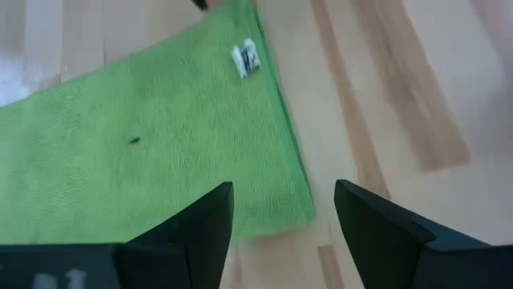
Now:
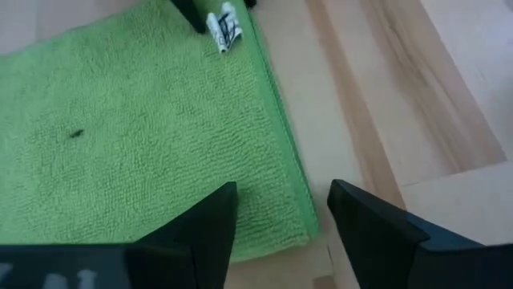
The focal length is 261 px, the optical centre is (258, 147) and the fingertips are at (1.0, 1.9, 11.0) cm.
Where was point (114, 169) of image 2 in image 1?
[164, 169]
